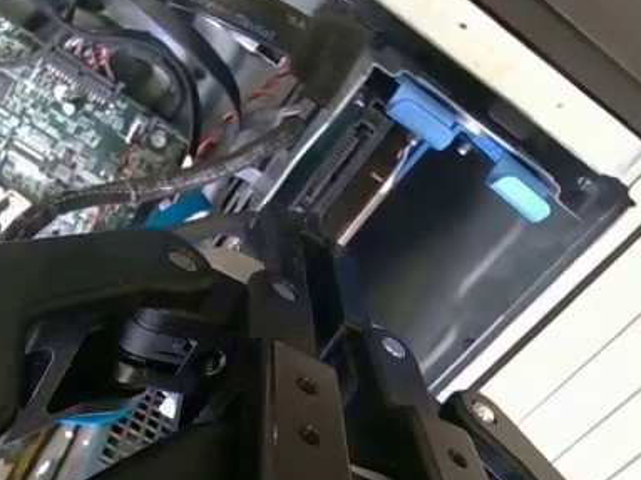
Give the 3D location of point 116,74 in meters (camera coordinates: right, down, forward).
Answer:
(-0.091, -0.073, 0.294)

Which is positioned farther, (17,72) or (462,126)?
(17,72)

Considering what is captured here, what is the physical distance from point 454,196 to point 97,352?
0.176 metres

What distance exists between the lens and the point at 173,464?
0.251ft

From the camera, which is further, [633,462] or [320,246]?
[633,462]

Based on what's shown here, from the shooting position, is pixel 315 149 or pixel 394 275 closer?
pixel 315 149

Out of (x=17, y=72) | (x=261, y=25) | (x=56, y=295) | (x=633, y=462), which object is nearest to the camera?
(x=56, y=295)

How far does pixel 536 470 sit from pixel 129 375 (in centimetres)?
6.8

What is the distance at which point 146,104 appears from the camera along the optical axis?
0.991 ft

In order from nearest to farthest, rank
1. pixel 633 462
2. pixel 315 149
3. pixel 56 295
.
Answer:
pixel 56 295 → pixel 315 149 → pixel 633 462

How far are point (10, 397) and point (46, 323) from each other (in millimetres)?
17

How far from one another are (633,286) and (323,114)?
246mm

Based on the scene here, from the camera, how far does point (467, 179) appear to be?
0.822 feet

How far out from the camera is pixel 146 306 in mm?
100

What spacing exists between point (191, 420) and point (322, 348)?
30mm

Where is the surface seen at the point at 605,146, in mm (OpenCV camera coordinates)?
(63, -21, 152)

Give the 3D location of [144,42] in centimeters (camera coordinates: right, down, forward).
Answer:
(-7.5, -8.4, 28.3)

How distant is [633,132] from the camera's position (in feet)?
0.496

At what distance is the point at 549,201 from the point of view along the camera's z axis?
0.167m

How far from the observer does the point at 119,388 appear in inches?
4.03

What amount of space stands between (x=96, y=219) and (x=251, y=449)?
26.1cm

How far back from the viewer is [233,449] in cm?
8.4

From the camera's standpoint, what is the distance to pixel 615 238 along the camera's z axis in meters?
0.162
